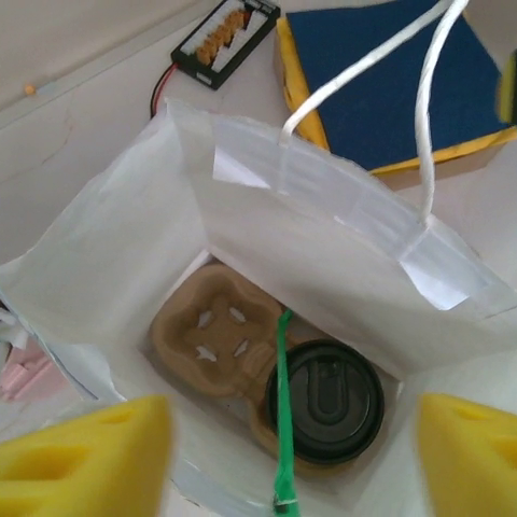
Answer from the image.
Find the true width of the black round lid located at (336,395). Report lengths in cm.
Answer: 6.8 centimeters
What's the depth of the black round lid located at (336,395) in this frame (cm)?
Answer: 30.6 centimeters
